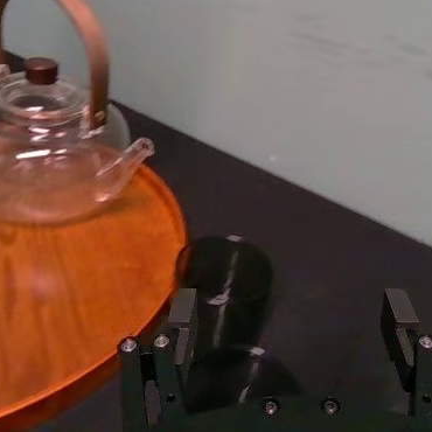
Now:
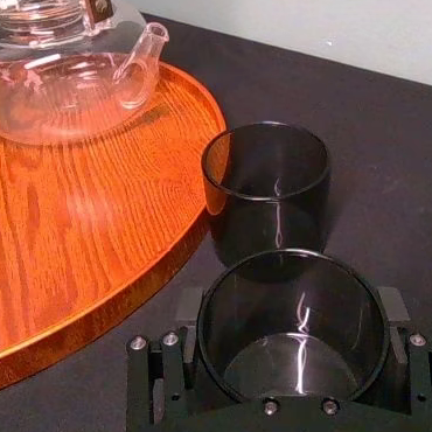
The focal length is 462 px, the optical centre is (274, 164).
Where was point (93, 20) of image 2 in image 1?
[90, 127]
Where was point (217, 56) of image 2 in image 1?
[176, 154]
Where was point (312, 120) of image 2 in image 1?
[254, 228]
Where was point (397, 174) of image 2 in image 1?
[318, 284]
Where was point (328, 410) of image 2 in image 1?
on the gripper
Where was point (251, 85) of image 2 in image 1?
[204, 188]
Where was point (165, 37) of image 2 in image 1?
[151, 151]
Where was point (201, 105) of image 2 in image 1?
[161, 202]
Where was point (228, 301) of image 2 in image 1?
[195, 384]
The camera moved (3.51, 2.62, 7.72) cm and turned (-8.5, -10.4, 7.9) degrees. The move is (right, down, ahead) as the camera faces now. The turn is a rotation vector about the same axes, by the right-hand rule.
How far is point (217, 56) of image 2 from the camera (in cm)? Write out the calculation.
Match in image 1: (176, 154)
Lens distortion: small
With the camera's turn undone = (176, 154) rotated by (8.5, 10.4, -7.9) degrees = (255, 93)
Disparity in x = 255 − 217 = 38 px
Pixels from centre = 255 − 274 = -19 px
Depth = (focal length × move right − pixels from centre × move ahead) / disparity = (462 × 3.51 − (-19) × 7.72) / 38 = (1621.62 − (-146.68)) / 38 = 1768.3 / 38 = 46.5 cm
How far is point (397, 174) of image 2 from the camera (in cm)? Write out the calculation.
Match in image 1: (318, 284)
Lens distortion: small
With the camera's turn undone = (318, 284) rotated by (8.5, 10.4, -7.9) degrees = (414, 203)
Disparity in y = 203 − 174 = 29 px
Pixels from centre = 203 − 164 = 39 px
Depth = (focal length × move down − pixels from centre × move ahead) / disparity = (462 × 2.62 − 39 × 7.72) / 29 = (1210.44 − 301.08) / 29 = 909.36 / 29 = 31.4 cm
